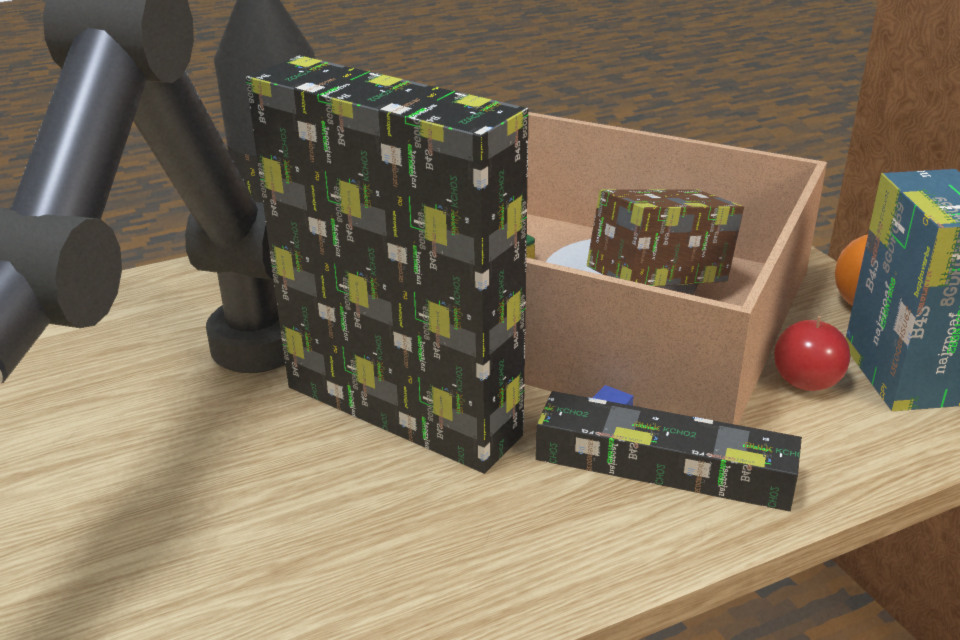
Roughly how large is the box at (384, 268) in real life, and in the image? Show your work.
Physical size ≈ 28.1 cm
Edge pixels: (382, 428), (387, 76)
Size in pixels = √((387 − 382)² + (428 − 76)²) = 352 px
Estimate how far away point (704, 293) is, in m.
1.00
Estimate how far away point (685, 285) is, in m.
0.99
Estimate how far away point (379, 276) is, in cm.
75.1
